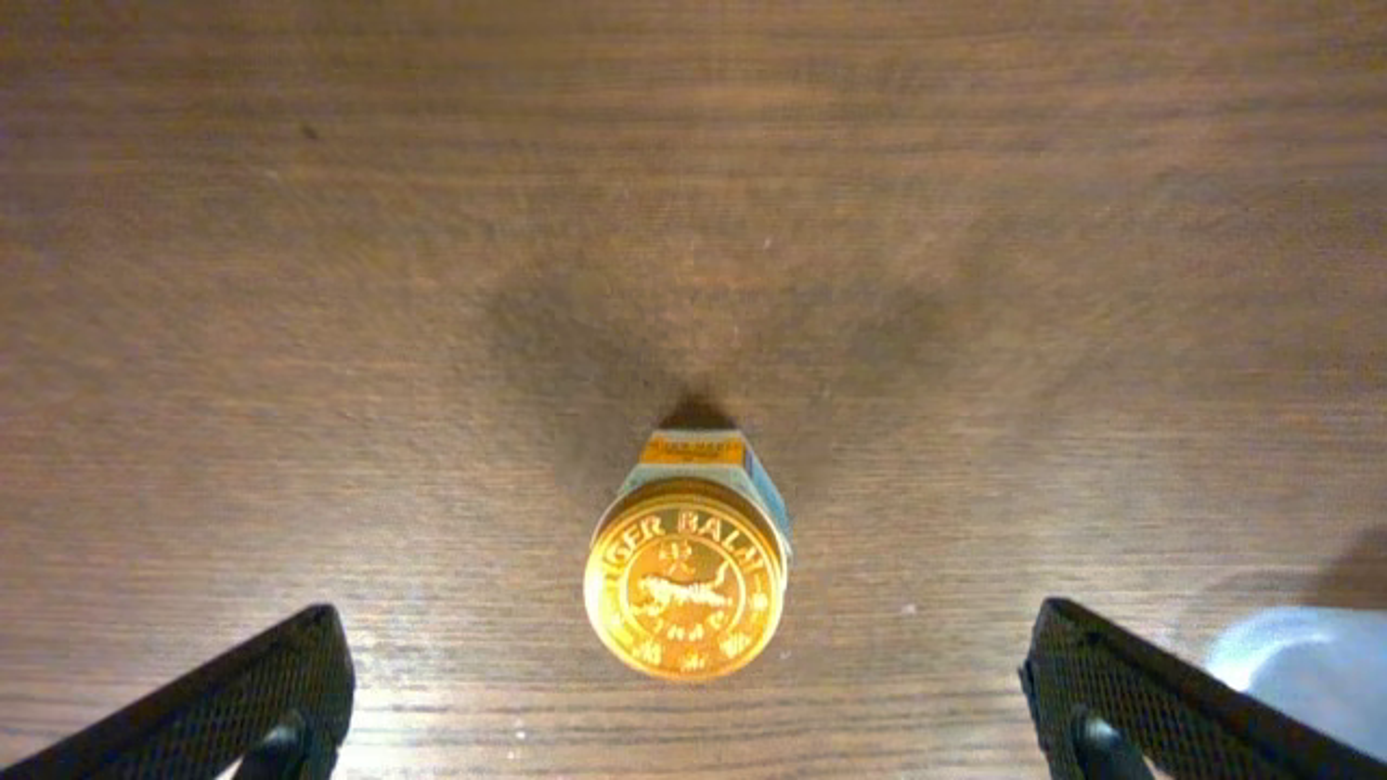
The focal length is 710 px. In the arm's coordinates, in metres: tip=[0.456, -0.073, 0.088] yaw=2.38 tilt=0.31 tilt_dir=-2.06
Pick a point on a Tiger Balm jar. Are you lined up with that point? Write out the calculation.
Tiger Balm jar: pixel (685, 575)
Going straight down, the gripper lands at: (709, 533)
Offset right in the picture ≈ -0.004 m
Offset up in the picture ≈ -0.008 m
Picture right, in the arm's axes = (cos(yaw), sin(yaw)) = (cos(2.38), sin(2.38)) = (-0.724, 0.690)
Picture up, in the arm's axes = (-sin(yaw), cos(yaw)) = (-0.690, -0.724)
Move = offset right × picture right + offset up × picture up = -0.004 × (-0.724, 0.690) + (-0.008) × (-0.690, -0.724) = (0.008, 0.003) m
Goal = tip + move = (0.456, -0.073) + (0.008, 0.003) = (0.464, -0.070) m
Distance to move = √(0.008² + 0.003²) = 0.009 m
Lined up (within 0.02 m)? 0.009 < 0.02, so yes
